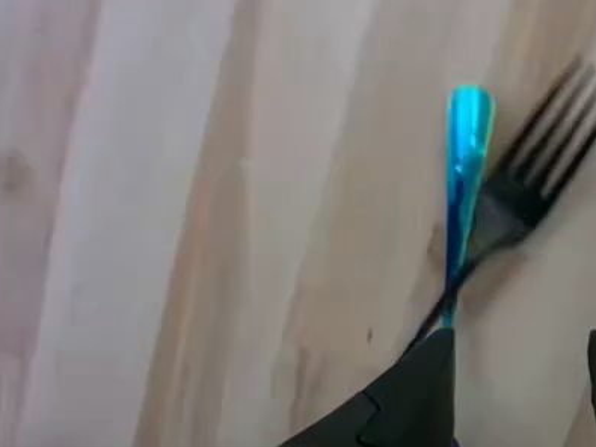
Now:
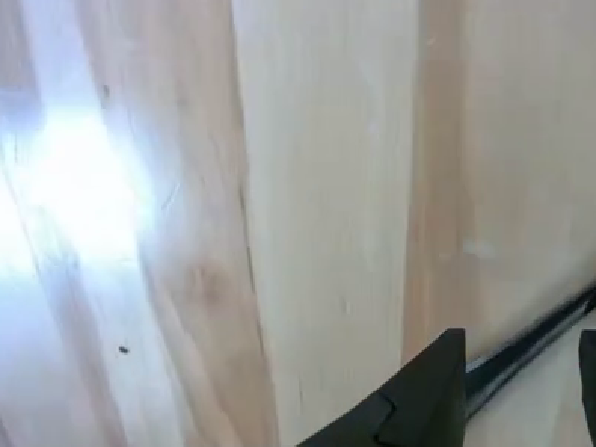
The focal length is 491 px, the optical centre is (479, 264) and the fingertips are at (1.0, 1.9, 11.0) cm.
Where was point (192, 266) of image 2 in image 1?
[1, 157]
